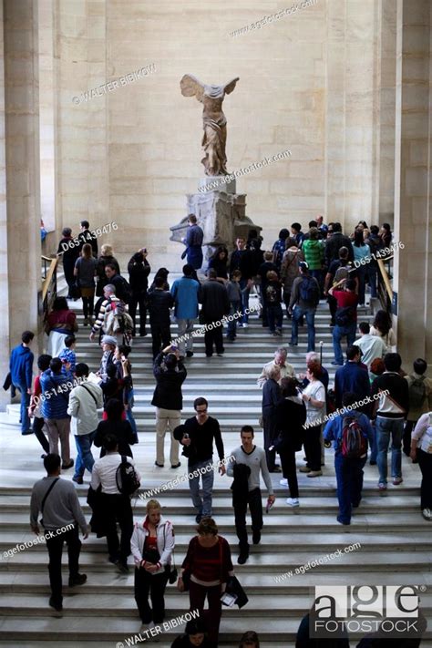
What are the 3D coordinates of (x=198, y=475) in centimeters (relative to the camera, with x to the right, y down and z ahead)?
(-22, 186, 1397)

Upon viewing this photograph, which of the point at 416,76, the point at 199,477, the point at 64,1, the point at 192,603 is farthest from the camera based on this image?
the point at 64,1

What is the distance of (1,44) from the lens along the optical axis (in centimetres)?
1942

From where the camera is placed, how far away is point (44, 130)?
91.1 ft

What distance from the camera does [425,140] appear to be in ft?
62.8

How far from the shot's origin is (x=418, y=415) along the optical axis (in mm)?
15484

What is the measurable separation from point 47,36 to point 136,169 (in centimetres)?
440

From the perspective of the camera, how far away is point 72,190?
95.2 ft

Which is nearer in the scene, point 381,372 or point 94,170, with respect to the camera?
point 381,372

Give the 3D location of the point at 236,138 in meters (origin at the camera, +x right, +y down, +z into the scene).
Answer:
(0.54, -4.89, 30.09)

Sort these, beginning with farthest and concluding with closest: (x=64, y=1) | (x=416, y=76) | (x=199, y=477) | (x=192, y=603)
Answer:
(x=64, y=1) → (x=416, y=76) → (x=199, y=477) → (x=192, y=603)

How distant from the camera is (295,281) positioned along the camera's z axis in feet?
65.3

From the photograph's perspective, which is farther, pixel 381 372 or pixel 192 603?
pixel 381 372

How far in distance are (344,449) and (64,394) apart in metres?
3.88

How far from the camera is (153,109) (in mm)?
30109

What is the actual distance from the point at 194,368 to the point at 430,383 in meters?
5.56

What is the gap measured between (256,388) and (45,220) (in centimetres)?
1038

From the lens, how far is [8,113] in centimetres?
1958

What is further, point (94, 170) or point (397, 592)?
point (94, 170)

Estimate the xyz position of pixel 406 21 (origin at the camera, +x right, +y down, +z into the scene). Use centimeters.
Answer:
(321, -508, 1911)

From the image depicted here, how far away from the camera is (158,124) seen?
3017cm

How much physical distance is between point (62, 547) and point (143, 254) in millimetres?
8744

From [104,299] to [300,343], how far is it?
12.8ft
